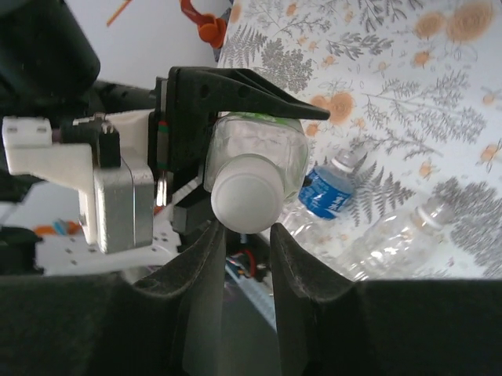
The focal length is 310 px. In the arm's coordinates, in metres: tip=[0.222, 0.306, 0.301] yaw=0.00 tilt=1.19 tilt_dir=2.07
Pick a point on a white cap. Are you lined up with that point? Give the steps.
White cap: at (248, 189)
Where the gripper would land if lowered straight down: (454, 220)
Gap right in the picture ≈ 0.015 m, ignoring height (the point only appears left of the landing spot because of the viewpoint)
Gap up in the picture ≈ 0.016 m
Picture right, in the arm's axes = (cos(yaw), sin(yaw)) = (cos(0.00), sin(0.00)) = (1.000, 0.000)
Picture up, in the arm's axes = (-sin(yaw), cos(yaw)) = (0.000, 1.000)
Move = gap right × picture right + gap up × picture up = 0.015 × (1.000, 0.000) + 0.016 × (0.000, 1.000) = (0.015, 0.016) m
Goal = tip + move = (0.222, 0.306) + (0.015, 0.016) = (0.237, 0.322) m
Distance to move = √(0.015² + 0.016²) = 0.022 m
Lined up (within 0.02 m)? 0.022 ≥ 0.02, so no
